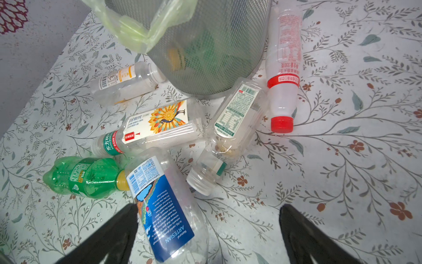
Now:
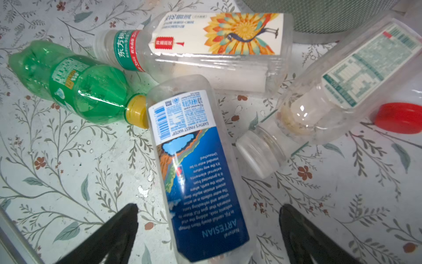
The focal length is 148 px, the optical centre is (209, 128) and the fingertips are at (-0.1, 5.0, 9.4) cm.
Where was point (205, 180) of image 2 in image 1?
[162, 208]
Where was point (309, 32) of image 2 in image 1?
[217, 93]
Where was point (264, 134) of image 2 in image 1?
[198, 167]
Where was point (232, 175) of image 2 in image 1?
[178, 199]
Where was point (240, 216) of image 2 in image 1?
[186, 222]
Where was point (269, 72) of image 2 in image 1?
[188, 131]
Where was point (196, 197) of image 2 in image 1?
[159, 220]
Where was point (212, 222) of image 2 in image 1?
[169, 232]
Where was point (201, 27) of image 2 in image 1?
[147, 121]
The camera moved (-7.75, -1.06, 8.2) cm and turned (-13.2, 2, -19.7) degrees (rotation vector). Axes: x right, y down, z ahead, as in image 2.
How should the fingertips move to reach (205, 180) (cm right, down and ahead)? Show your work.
In image 1: (162, 208)
Lens distortion: small
Without the rotation = (162, 208) rotated by (13.2, -2, 19.7) degrees = (143, 150)
Disparity in x = 143 - 205 = -62 px
Pixels from centre = 143 - 209 = -66 px
Depth = (focal length * move right - pixels from centre * move ahead) / disparity = (148 * (-7.75) - (-66) * 8.2) / (-62) = (-1147 - (-541.2)) / (-62) = -605.8 / (-62) = 9.8 cm
Right of the camera: about -0.3 cm
Down from the camera: about 3.2 cm
From the fingertips = (right, down, depth) - fingertips = (-0.3, 3.2, 9.8) - (-0.1, 5.0, 9.4) = (-0.2, -1.8, 0.4) cm
Would the fingertips close on that exact spot? maybe
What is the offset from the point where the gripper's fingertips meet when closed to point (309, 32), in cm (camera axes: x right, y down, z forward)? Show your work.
In image 1: (217, 93)
Lens distortion: small
Without the rotation = (217, 93) rotated by (13.2, -2, 19.7) degrees = (231, 60)
Disparity in x = 231 - 309 = -78 px
Pixels from centre = 231 - 209 = 22 px
Depth = (focal length * move right - pixels from centre * move ahead) / disparity = (148 * (-7.75) - 22 * 8.2) / (-78) = (-1147 - 180.4) / (-78) = -1327.4 / (-78) = 17.0 cm
Right of the camera: about 11.5 cm
Down from the camera: about -10.3 cm
From the fingertips = (right, down, depth) - fingertips = (11.5, -10.3, 17.0) - (-0.1, 5.0, 9.4) = (11.6, -15.3, 7.6) cm
Would the fingertips close on that exact spot? no
